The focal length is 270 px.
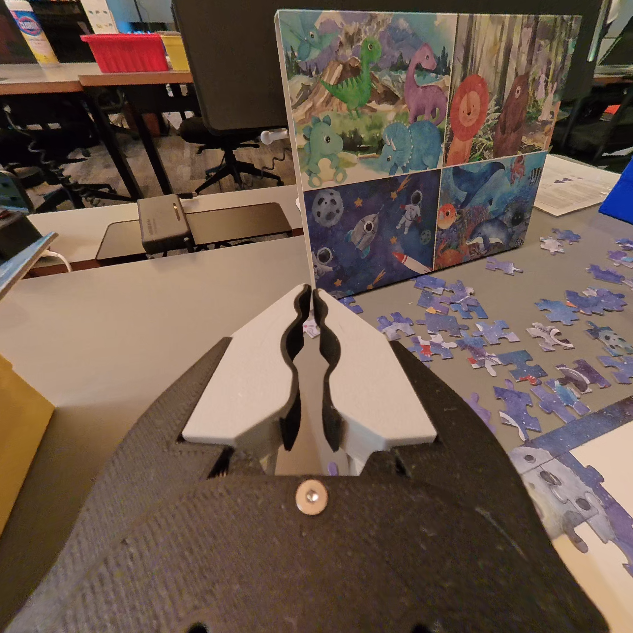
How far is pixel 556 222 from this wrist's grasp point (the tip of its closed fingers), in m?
0.466

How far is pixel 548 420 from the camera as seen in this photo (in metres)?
0.201

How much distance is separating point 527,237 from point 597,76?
235.7 cm

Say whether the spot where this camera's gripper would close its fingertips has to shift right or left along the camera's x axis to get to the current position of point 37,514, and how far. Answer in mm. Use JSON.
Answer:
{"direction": "left", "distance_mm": 168}

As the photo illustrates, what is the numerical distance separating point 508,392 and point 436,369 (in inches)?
2.20

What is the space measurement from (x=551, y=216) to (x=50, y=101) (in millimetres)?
1818

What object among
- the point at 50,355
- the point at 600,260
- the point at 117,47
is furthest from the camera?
the point at 117,47

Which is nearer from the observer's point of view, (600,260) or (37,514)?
(37,514)

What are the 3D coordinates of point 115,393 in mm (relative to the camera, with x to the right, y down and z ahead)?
(-161, 61, 213)

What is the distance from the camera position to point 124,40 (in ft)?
3.406

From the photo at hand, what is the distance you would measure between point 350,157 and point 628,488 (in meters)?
0.307

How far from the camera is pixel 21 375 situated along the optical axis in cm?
22.2

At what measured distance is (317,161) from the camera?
0.221 m

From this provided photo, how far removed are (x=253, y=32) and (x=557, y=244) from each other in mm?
429

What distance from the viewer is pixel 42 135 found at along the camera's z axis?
120.8 cm

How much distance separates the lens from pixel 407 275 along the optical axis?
30.7 cm

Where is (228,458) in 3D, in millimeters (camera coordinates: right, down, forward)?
(-20, 32, 61)

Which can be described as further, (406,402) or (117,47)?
(117,47)

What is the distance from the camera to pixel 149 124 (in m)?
2.979

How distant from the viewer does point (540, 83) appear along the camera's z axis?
0.873 feet

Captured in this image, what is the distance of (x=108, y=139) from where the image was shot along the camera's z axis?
4.652 feet

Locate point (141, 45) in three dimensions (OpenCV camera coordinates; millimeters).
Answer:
(-700, -1082, 1063)

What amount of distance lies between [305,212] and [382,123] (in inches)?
3.93

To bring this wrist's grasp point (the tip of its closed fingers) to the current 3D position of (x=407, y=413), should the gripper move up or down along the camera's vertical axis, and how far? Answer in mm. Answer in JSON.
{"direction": "down", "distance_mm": 40}

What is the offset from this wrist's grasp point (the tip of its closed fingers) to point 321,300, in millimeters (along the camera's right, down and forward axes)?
(2, 7, -31)

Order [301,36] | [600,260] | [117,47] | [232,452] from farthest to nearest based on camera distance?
[117,47], [600,260], [301,36], [232,452]
